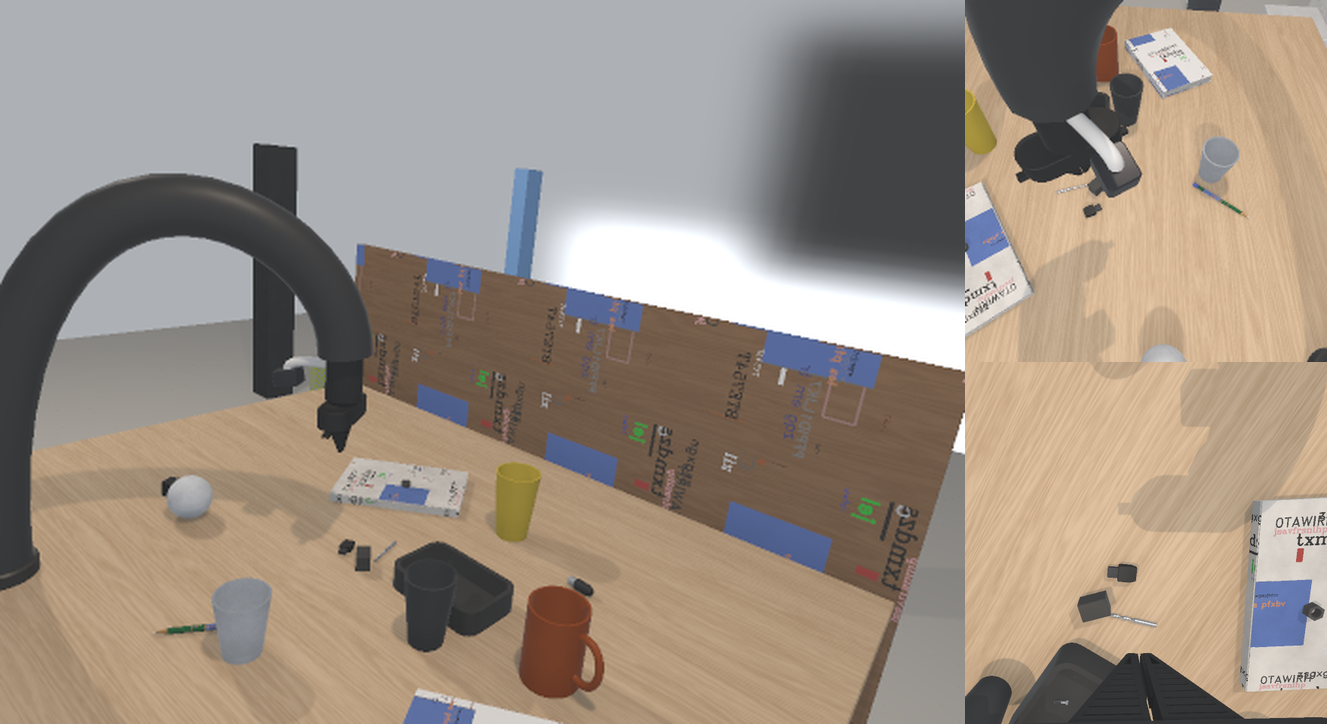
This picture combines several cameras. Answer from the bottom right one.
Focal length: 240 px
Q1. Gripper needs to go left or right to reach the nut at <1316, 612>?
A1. Right, no doubt.

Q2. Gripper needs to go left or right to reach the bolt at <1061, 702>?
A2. Left, no doubt.

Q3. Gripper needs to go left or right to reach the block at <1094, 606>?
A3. Left, no doubt.

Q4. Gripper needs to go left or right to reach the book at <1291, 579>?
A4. Right, no doubt.

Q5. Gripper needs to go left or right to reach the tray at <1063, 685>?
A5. Left, no doubt.

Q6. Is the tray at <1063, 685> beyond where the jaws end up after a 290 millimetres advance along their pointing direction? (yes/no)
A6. No.

